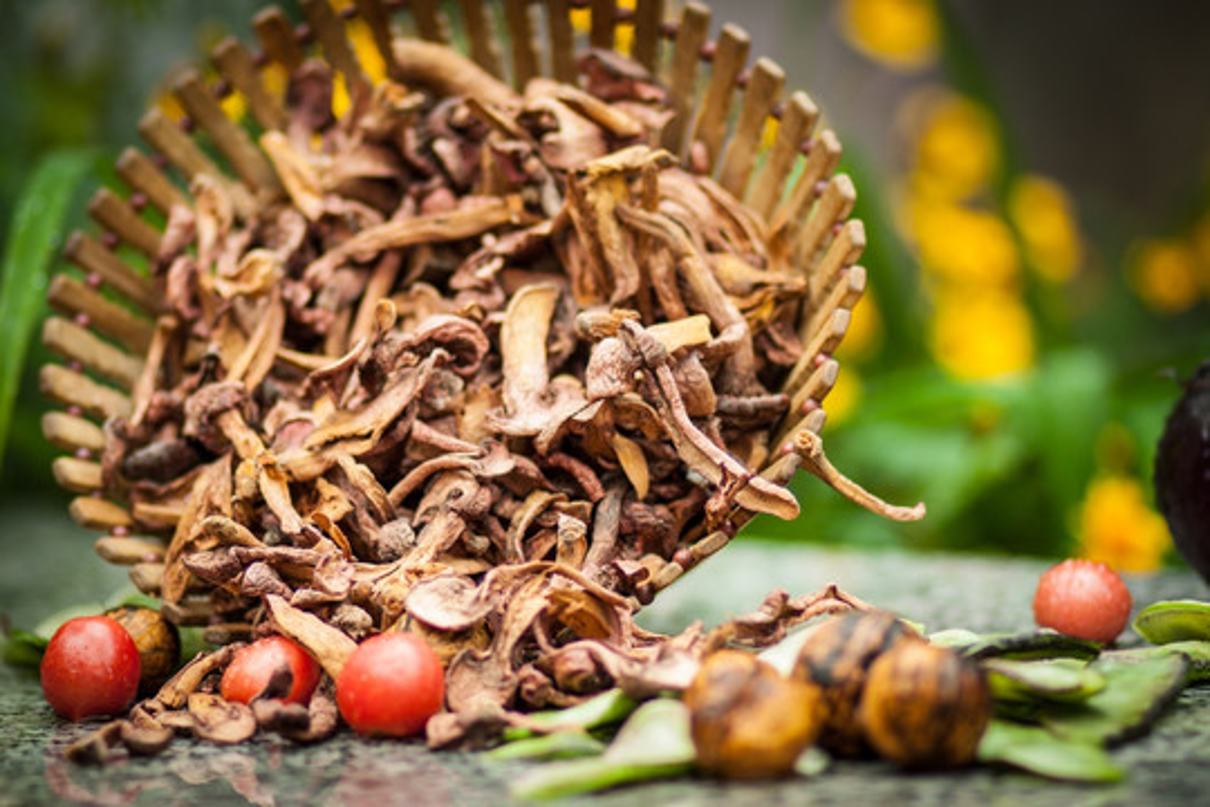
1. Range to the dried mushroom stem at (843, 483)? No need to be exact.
roughly 16 in
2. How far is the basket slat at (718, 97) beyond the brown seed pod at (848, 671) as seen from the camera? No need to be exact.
roughly 5 in
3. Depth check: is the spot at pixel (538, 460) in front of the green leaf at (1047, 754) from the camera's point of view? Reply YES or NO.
NO
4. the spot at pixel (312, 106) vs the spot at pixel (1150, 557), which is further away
the spot at pixel (1150, 557)
